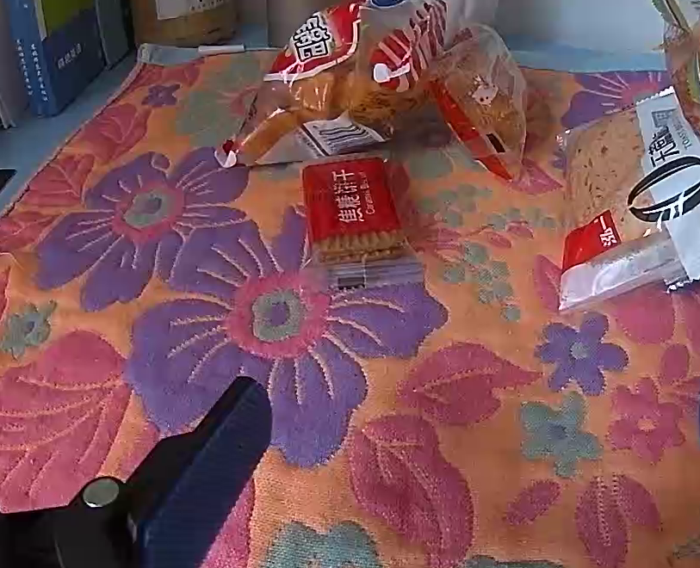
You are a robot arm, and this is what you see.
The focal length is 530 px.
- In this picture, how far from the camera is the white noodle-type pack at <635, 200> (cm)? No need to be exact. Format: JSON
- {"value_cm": 17}
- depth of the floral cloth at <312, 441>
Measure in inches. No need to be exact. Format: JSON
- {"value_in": 6}
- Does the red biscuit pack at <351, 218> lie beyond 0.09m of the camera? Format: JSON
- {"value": true}
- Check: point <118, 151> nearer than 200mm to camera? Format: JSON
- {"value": false}
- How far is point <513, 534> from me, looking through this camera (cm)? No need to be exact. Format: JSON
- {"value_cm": 13}
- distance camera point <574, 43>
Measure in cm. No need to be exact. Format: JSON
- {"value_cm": 40}
